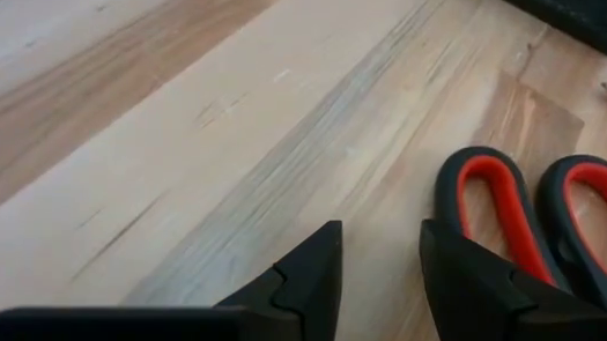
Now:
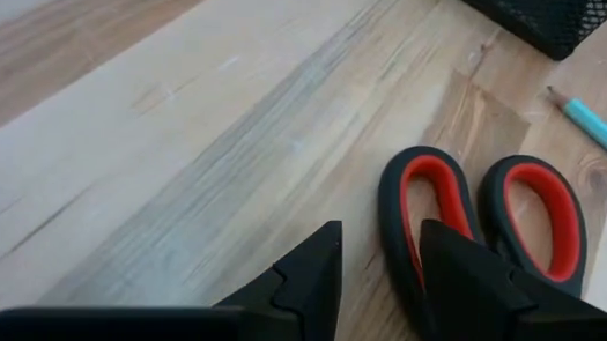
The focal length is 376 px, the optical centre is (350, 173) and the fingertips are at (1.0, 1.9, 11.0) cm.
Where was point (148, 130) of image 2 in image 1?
[209, 142]
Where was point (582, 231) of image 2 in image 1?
out of view
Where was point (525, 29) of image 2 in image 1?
[574, 25]
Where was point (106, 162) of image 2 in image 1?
[174, 173]
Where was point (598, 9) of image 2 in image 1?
out of view
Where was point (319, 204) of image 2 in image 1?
[373, 209]
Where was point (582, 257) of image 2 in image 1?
out of view
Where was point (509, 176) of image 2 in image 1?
[568, 176]
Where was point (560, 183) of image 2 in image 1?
out of view
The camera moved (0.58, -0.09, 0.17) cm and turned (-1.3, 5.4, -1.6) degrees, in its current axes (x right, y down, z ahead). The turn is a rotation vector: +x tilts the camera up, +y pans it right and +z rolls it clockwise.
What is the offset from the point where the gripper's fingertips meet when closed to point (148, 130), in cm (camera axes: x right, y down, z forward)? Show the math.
In image 1: (209, 142)
Lens distortion: small
Without the rotation = (209, 142) rotated by (1.3, -5.4, 1.6) degrees = (168, 127)
Shift in x = 168 - 148 = 20 px
Pixels from centre = 168 - 350 = -182 px
Depth = (focal length · move right - pixels from centre · move ahead) / shift = (376 · 0.58 - (-182) · 0.17) / 20 = (218.08 - (-30.94)) / 20 = 249.02 / 20 = 12.5 cm
Right of the camera = (x - centre x) · depth / focal length = (148 - 350) · 12.5 / 376 = -6.7 cm
Down from the camera = (y - centre y) · depth / focal length = (130 - 173) · 12.5 / 376 = -1.4 cm
Offset = (right, down, depth) - fingertips = (-6.7, -1.4, 12.5) - (1.0, 1.9, 11.0) = (-7.7, -3.3, 1.5) cm
Would the fingertips close on that exact spot? no
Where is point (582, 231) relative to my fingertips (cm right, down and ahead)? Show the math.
In image 1: out of view, so can't triangulate
Estimated depth ≈ 13.5 cm
Right of the camera = (x - centre x) · depth / focal length = (582 - 350) · 13.5 / 376 = 8.3 cm
Down from the camera = (y - centre y) · depth / focal length = (231 - 173) · 13.5 / 376 = 2.1 cm
Offset = (right, down, depth) - fingertips = (8.3, 2.1, 13.5) - (1.0, 1.9, 11.0) = (7.3, 0.2, 2.5) cm
Would the fingertips close on that exact spot? no
